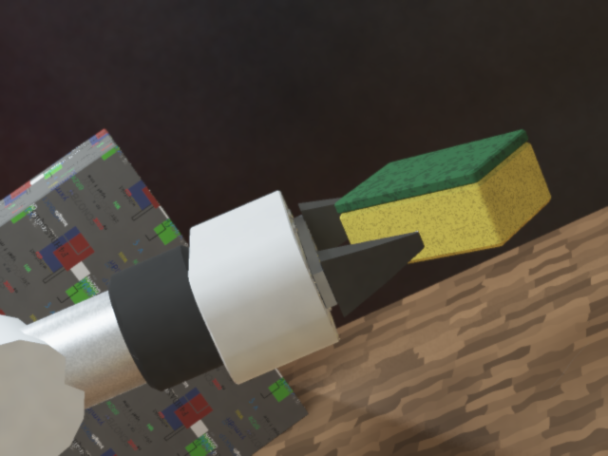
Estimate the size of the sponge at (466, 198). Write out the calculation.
Physical size ≈ 10.0 cm
Edges: (345, 229), (543, 179)
Size in pixels = √((543 - 345)² + (229 - 179)²) = 204 px
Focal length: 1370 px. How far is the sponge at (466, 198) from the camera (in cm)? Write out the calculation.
Depth = focal length · physical size / size in pixels = 1370 · 10.0 / 204 = 67.2 cm
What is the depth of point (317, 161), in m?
1.130
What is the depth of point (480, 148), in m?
0.668
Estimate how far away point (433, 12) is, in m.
1.054
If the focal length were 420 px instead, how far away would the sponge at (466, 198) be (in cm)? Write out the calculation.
Depth = focal length · physical size / size in pixels = 420 · 10.0 / 204 = 20.6 cm
